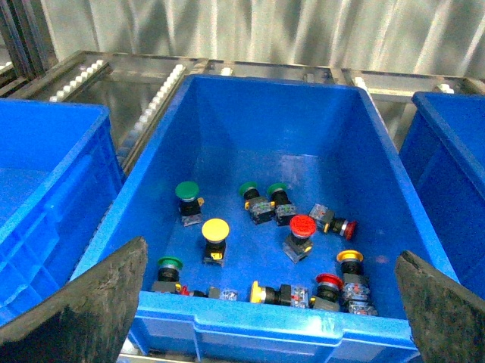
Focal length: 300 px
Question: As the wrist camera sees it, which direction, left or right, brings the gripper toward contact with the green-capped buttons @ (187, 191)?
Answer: Left.

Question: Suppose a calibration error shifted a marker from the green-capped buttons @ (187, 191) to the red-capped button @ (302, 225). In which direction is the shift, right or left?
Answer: Right.

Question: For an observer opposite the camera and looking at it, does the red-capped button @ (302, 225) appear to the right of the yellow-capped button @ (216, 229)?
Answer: No.

